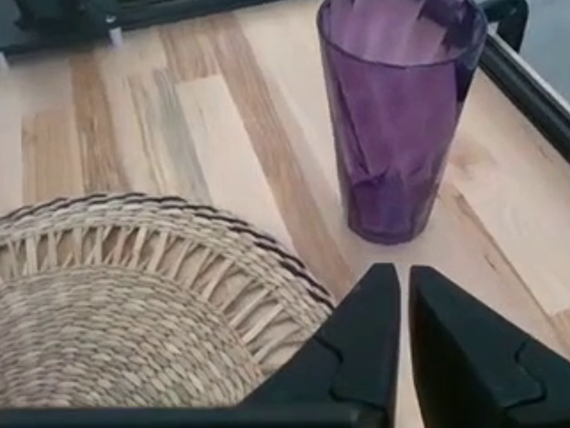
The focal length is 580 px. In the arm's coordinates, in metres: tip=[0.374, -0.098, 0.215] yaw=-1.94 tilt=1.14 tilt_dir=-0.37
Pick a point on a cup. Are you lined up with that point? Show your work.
Cup: pixel (402, 27)
Where the gripper would land if lowered straight down: below the image
Error right in the image: about 0.019 m
Error up in the image: about 0.241 m
Image right, in the arm's axes = (cos(yaw), sin(yaw)) = (cos(-1.94), sin(-1.94)) = (-0.361, -0.933)
Image up, in the arm's axes = (-sin(yaw), cos(yaw)) = (0.933, -0.361)
Move = error right * image right + error up * image up = 0.019 * (-0.361, -0.933) + 0.241 * (0.933, -0.361) = (0.218, -0.105) m
New position = tip + move = (0.374, -0.098) + (0.218, -0.105) = (0.592, -0.203) m
Length of the move = sqrt(0.218^2 + (-0.105)^2) = 0.242 m
Lined up (within 0.02 m)? 0.242 >= 0.02, so no
